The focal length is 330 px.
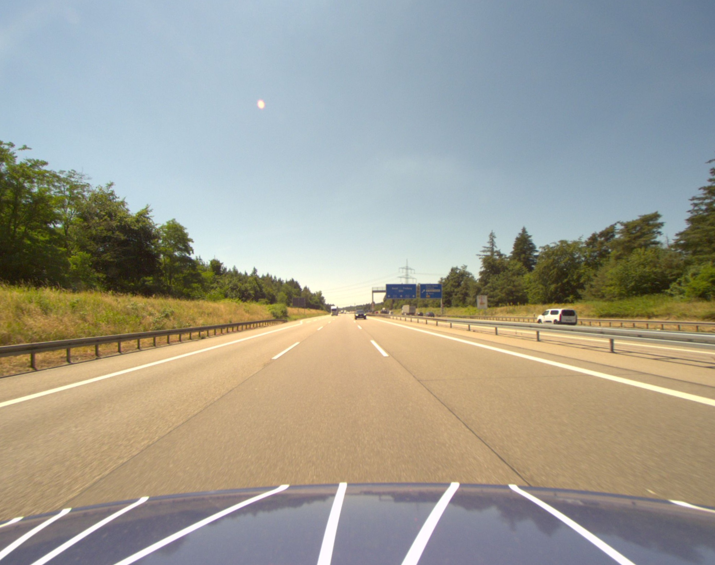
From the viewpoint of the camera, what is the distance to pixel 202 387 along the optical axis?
7.28 m

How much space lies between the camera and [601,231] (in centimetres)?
6739

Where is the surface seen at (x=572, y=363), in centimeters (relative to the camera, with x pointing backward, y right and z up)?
(-937, 601, -230)

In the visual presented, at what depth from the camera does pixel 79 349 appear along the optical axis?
11.4 meters

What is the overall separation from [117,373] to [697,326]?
38552 mm

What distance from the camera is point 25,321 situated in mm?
12455

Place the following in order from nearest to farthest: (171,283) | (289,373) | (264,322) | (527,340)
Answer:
(289,373) < (527,340) < (264,322) < (171,283)

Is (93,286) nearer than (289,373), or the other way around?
(289,373)

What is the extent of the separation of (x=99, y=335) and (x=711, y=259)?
202ft

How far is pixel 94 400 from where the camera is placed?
20.8 feet

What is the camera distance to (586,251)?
69.9m

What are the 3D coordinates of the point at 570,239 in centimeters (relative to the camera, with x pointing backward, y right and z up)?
(-7422, 4526, 870)

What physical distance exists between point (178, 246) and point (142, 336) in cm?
3462

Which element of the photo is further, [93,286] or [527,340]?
[93,286]

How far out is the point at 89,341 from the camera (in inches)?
470

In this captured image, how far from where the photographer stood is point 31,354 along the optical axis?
9.60m

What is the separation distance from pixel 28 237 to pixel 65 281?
13.5ft

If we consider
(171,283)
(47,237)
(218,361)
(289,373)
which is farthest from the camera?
(171,283)

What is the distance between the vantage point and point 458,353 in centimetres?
1187

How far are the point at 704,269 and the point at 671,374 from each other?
145 ft

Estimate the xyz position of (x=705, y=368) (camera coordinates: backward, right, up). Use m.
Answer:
(-8.36, 8.56, -2.17)

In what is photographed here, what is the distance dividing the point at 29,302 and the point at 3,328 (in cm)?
339

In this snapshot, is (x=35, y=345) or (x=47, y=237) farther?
(x=47, y=237)
